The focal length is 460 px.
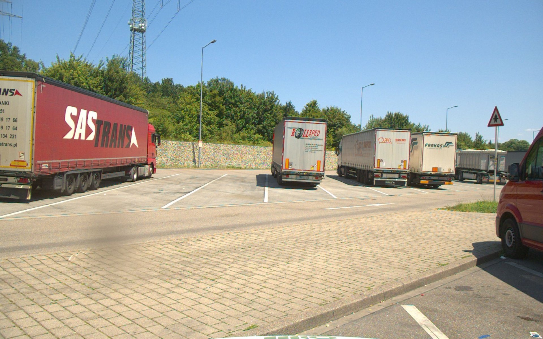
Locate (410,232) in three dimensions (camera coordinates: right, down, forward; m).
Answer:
(2.90, 1.36, 9.86)

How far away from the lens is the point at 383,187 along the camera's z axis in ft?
104

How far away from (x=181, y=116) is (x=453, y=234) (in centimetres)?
4451

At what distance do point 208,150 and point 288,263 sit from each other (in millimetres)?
43917

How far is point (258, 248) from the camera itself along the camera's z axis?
24.8 feet

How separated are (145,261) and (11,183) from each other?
10.8 m

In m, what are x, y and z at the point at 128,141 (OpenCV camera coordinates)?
(-7.85, -1.26, 24.37)

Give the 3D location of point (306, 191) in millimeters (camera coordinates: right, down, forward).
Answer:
(1703, 1337, 25366)

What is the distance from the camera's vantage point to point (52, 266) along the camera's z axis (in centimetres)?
594

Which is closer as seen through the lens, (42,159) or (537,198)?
(537,198)

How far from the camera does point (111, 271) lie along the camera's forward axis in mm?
5882

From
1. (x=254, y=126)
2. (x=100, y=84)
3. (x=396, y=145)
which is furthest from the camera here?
(x=254, y=126)

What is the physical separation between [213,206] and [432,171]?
21449 millimetres

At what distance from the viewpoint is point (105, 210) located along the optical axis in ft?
47.3

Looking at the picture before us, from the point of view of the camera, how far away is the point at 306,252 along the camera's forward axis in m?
7.42

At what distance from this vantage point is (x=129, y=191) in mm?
20663

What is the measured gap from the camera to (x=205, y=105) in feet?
180

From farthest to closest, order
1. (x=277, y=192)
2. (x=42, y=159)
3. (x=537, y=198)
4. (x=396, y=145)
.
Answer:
(x=396, y=145) > (x=277, y=192) > (x=42, y=159) > (x=537, y=198)

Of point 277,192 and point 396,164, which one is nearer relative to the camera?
point 277,192

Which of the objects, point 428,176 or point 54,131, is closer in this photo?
point 54,131

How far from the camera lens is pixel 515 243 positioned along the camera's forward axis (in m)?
8.19

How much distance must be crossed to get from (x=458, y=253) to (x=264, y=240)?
3.39 metres

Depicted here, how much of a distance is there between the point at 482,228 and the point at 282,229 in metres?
5.04
